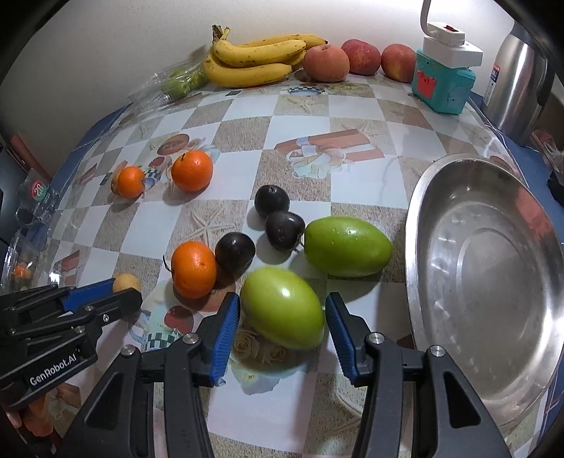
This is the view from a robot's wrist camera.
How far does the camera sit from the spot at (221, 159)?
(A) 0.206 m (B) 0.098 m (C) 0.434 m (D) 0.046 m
A
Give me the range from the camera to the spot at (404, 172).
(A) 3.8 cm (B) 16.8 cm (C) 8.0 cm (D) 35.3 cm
B
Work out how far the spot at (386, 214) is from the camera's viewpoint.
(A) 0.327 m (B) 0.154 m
B
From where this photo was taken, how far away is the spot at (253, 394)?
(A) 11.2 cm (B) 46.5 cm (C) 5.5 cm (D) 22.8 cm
A
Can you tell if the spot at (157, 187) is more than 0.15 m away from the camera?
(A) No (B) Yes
B
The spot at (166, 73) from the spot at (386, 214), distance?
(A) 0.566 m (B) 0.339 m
A
